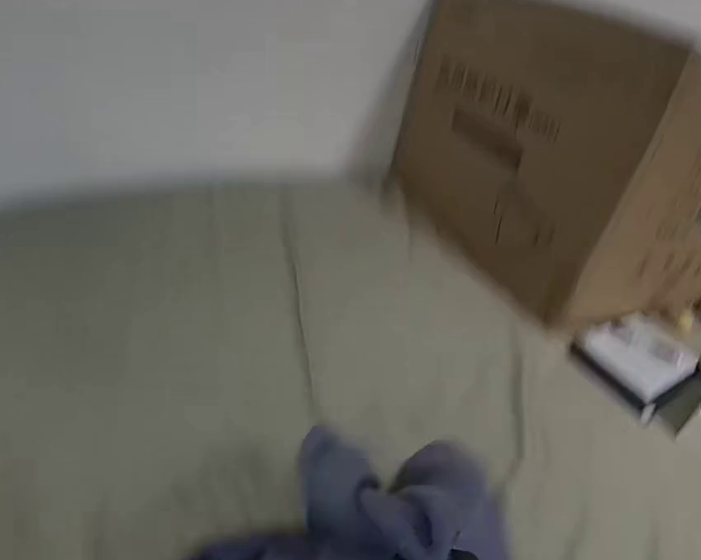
the spot at (286, 262) distance from viewpoint = 693 millimetres
the spot at (517, 233) distance from viewpoint = 722 millimetres
the spot at (73, 263) distance from viewpoint = 613 millimetres
the spot at (466, 13) distance from viewpoint = 797 millimetres
the spot at (565, 192) distance from viewpoint = 625 millimetres
